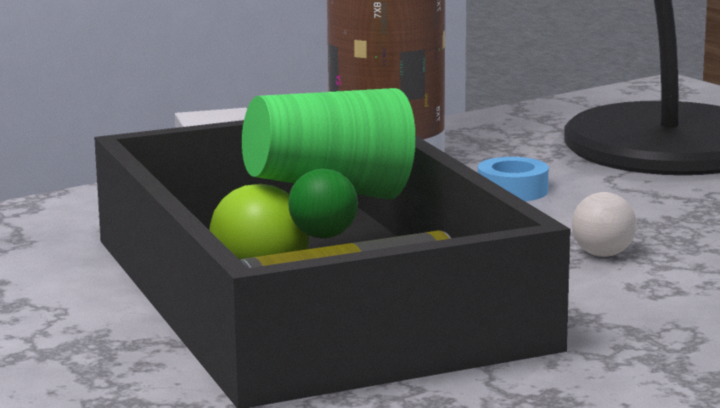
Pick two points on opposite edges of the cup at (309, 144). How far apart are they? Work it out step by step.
Real size ≈ 10.9 cm
Edges: (242, 144), (414, 144)
Size in pixels = 414 - 242 = 172 px
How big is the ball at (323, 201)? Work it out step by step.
Real size ≈ 4.2 cm
Edges: (323, 169), (323, 238)
Size in pixels = 238 - 169 = 69 px
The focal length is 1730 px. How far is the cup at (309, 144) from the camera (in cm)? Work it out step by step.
Distance from the camera = focal length * real size / size in pixels = 1730 * 10.9 / 172 = 109.6 cm
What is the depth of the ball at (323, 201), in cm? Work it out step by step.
Distance from the camera = focal length * real size / size in pixels = 1730 * 4.2 / 69 = 105.3 cm
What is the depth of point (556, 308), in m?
0.990
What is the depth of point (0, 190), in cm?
165.2
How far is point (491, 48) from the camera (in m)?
5.324
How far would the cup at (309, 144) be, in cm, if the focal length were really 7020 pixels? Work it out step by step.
Distance from the camera = focal length * real size / size in pixels = 7020 * 10.9 / 172 = 444.9 cm
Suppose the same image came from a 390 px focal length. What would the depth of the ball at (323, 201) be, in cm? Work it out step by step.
Distance from the camera = focal length * real size / size in pixels = 390 * 4.2 / 69 = 23.7 cm
